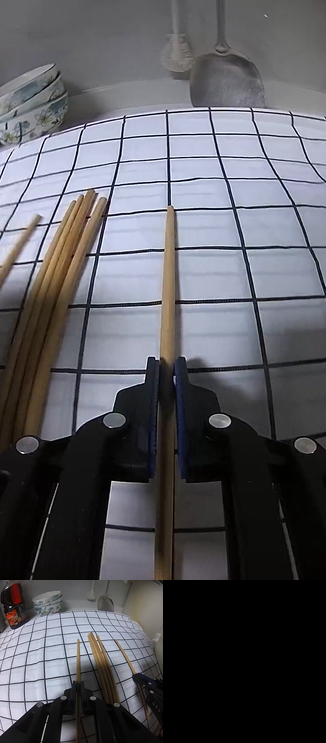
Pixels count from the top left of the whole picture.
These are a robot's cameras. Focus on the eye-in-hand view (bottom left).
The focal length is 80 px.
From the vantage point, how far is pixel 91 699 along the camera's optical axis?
0.246 feet

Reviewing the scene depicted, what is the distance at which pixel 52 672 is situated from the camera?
13.7 cm

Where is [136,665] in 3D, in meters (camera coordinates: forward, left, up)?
(0.170, -0.149, -0.008)

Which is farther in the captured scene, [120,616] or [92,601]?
[92,601]

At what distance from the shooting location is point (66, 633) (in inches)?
7.83

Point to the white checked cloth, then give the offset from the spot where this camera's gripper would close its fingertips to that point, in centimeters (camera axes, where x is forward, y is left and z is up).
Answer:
[28, 657], offset (1.8, 11.7, 4.8)

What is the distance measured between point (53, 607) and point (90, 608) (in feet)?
0.706

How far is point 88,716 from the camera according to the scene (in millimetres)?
102

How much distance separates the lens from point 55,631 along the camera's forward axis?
20.1 cm

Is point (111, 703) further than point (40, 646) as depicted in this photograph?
No

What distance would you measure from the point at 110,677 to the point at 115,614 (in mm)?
303

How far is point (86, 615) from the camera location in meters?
0.248

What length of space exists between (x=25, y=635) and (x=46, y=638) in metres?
0.083

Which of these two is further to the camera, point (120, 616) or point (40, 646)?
point (120, 616)

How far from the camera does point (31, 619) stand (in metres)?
0.249

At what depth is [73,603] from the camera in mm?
306

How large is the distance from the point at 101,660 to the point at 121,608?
483 millimetres

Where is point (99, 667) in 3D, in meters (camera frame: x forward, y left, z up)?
(0.150, -0.036, -0.012)
